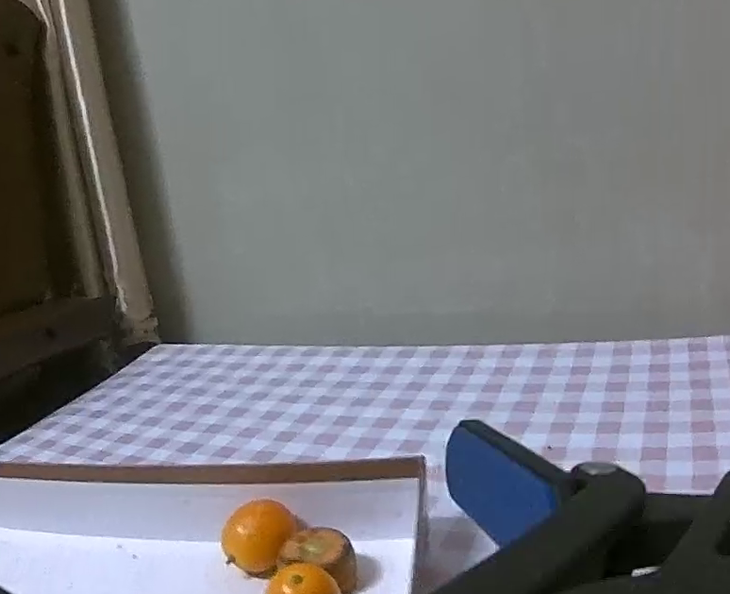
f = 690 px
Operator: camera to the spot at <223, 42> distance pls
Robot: about 63.8 centimetres
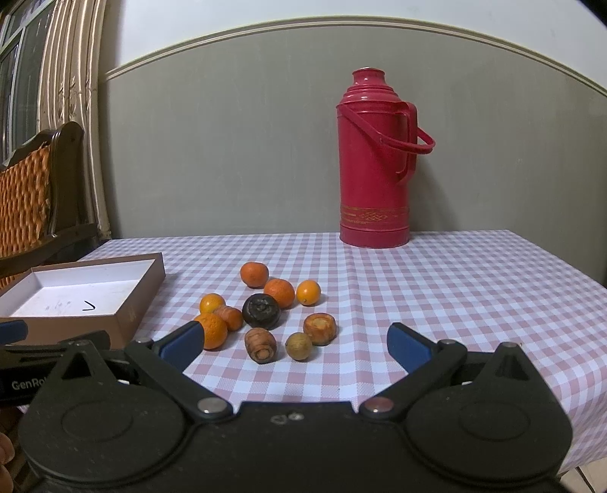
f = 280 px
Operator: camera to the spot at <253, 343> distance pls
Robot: about 24.2 centimetres
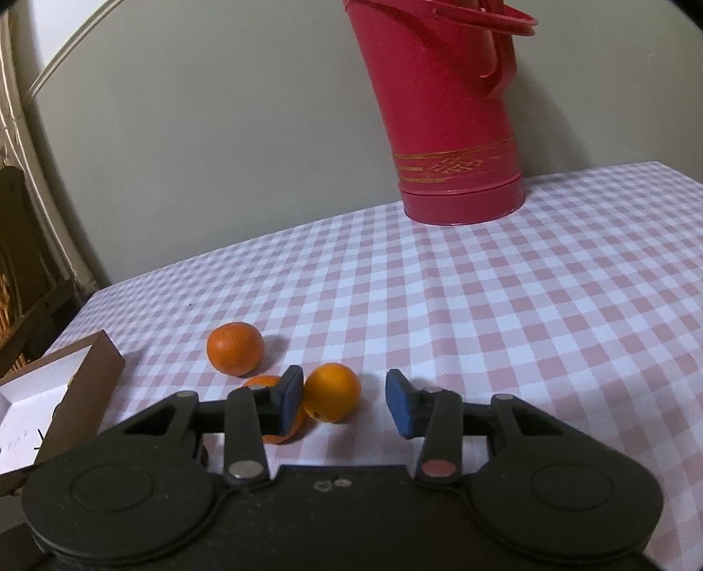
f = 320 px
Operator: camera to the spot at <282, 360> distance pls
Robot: about 22.8 centimetres
